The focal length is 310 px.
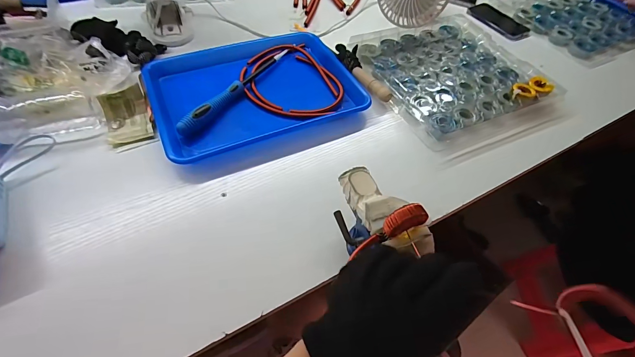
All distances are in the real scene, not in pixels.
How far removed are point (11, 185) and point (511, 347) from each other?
145.0cm

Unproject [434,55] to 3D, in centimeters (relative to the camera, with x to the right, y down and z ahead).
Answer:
(23.9, -25.1, 63.2)

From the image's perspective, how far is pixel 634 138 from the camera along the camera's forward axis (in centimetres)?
91.8

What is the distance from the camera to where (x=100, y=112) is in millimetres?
490

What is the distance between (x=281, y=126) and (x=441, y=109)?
27.4 centimetres

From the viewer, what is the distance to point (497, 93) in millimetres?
571

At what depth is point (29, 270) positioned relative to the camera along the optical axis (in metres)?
0.409

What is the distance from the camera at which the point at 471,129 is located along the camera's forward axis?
20.41 inches

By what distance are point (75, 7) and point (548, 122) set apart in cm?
99.2

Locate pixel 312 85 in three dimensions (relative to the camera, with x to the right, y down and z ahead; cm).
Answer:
(-0.8, -17.1, 57.1)

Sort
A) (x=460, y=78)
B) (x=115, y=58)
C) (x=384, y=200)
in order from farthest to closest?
(x=460, y=78) > (x=115, y=58) > (x=384, y=200)

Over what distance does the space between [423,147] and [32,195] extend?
0.564m

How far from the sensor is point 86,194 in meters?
0.503

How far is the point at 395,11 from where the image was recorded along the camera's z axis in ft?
2.050

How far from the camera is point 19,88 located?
1.538 feet

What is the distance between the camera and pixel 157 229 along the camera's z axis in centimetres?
40.0

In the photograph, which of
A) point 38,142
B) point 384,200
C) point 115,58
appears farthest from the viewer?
point 115,58

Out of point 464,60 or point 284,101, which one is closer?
point 284,101

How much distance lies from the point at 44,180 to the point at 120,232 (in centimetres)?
15.9

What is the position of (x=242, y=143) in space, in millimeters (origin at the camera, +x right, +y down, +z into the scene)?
(-119, -55, 492)

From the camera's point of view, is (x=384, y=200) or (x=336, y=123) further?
(x=336, y=123)

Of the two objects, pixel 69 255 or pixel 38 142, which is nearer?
pixel 69 255

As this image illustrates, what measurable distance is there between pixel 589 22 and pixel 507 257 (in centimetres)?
75.0
